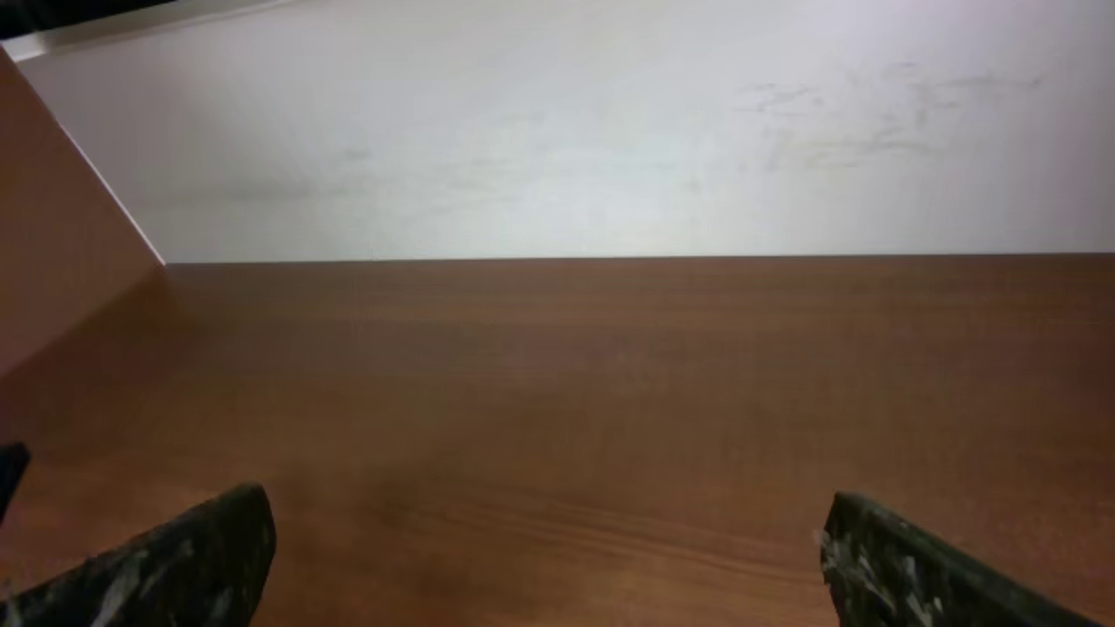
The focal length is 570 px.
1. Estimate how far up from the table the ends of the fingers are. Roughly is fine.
The tips are 31 cm up.
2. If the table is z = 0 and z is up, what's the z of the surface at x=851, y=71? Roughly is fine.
It's 21 cm up.
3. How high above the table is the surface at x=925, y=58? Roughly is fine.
Its height is 22 cm.
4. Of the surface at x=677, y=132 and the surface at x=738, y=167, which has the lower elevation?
It's the surface at x=738, y=167.
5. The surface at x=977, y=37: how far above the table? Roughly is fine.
Its height is 23 cm.
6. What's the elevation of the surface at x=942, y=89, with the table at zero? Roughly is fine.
It's 18 cm up.
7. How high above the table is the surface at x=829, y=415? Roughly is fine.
Its height is 0 cm.
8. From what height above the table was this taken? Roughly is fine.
The camera is at 40 cm.
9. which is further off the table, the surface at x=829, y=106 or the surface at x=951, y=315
It's the surface at x=829, y=106.
